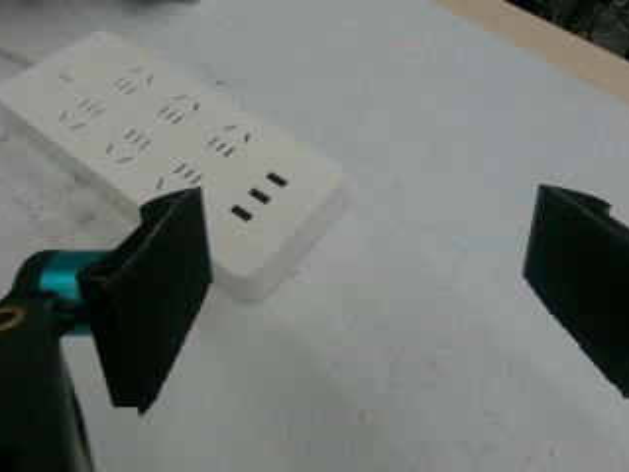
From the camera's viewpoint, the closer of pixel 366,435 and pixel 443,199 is pixel 366,435.
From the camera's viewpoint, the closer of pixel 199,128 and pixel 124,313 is pixel 124,313.
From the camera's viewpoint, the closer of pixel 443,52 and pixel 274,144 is pixel 274,144.
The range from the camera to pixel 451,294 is 23 centimetres.
